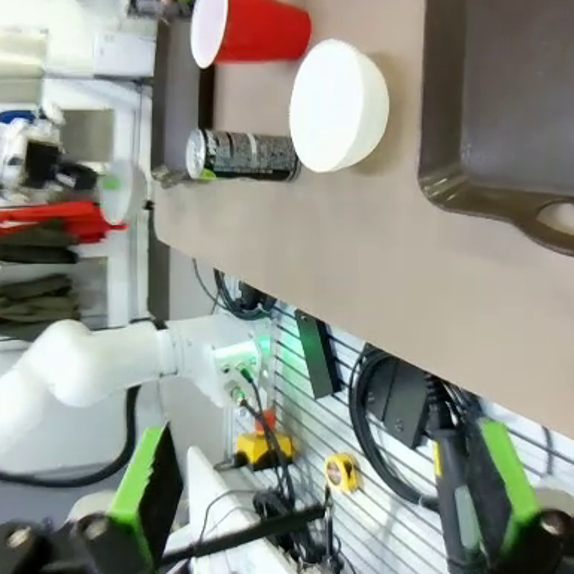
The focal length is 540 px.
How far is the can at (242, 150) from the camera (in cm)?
55.2
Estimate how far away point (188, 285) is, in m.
3.64
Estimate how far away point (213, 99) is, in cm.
77.7
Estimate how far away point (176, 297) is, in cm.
387.1
